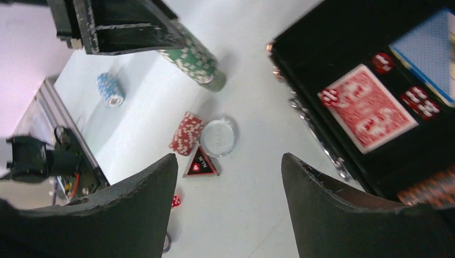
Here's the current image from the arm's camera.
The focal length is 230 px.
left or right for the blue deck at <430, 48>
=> The answer is right.
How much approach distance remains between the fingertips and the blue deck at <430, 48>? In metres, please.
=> About 0.148 metres along the axis.
